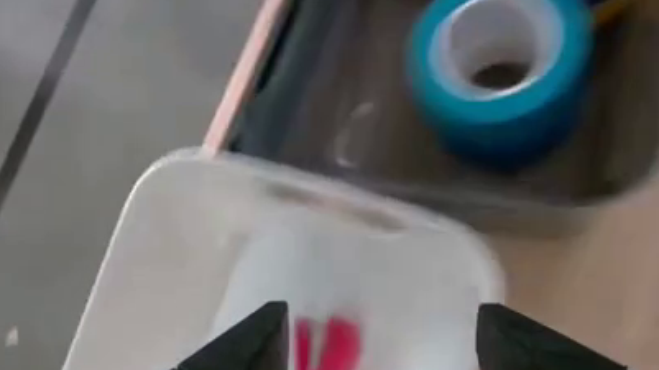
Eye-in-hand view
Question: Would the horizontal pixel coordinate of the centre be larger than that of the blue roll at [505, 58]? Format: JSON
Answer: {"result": "no"}

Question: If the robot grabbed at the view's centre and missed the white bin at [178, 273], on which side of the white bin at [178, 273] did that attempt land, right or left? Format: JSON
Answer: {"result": "right"}

